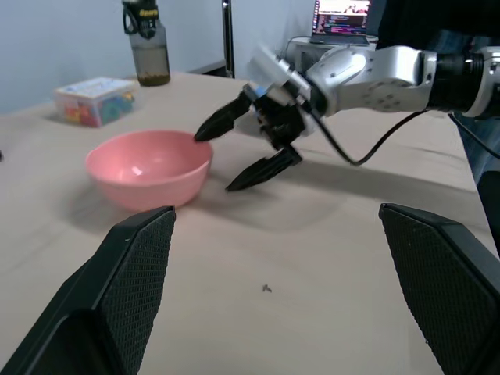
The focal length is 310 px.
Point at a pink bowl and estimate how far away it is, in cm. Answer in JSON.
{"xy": [150, 169], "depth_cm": 39.8}
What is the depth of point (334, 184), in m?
0.382
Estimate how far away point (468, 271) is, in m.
0.063
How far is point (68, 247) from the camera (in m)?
0.302
